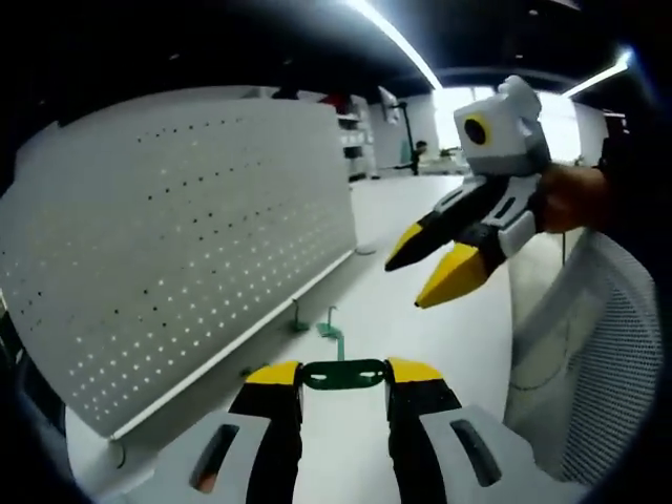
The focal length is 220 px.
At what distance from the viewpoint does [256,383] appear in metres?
0.077

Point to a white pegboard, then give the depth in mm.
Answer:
(179, 252), 235 mm

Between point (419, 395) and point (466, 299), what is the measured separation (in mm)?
309

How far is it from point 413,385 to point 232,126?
0.364 metres

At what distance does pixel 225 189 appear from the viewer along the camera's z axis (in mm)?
280

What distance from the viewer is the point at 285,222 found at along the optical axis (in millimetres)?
382

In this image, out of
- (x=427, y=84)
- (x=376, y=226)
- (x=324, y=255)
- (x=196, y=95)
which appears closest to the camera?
(x=324, y=255)

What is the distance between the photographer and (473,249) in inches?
4.51

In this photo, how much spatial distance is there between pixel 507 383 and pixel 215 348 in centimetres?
39.8

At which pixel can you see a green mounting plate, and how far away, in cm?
(342, 373), 10.1 cm

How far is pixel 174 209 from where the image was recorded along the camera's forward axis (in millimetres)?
223

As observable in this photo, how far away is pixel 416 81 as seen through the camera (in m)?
3.611

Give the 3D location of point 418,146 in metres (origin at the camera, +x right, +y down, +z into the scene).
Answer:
(1.547, -2.155, 3.811)

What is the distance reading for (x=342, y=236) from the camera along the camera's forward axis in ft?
1.739

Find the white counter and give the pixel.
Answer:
[395, 210]

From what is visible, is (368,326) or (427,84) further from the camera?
(427,84)

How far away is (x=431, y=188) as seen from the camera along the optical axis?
3.942 ft

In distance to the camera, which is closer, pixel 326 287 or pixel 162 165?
pixel 162 165

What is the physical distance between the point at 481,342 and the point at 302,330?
0.264 metres

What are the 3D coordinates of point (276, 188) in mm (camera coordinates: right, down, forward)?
(-106, -115, 357)
